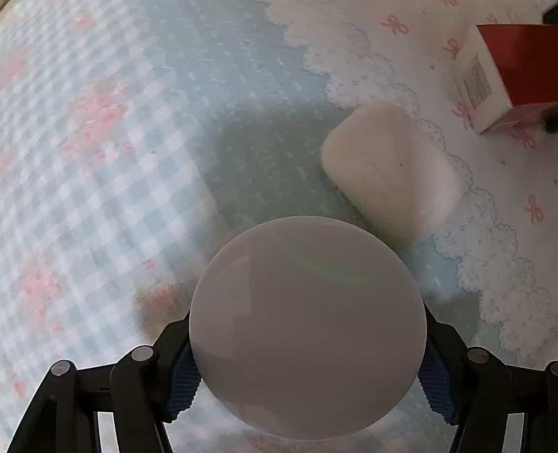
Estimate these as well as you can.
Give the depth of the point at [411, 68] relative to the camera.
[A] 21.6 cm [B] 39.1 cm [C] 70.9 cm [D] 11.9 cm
D
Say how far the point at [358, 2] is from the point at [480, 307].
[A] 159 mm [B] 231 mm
A
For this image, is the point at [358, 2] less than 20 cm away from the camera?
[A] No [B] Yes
B
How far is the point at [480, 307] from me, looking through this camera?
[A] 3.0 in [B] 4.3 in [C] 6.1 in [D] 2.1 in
B
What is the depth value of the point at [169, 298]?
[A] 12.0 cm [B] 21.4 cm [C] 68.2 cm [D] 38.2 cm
A
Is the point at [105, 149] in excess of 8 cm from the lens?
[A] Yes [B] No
A
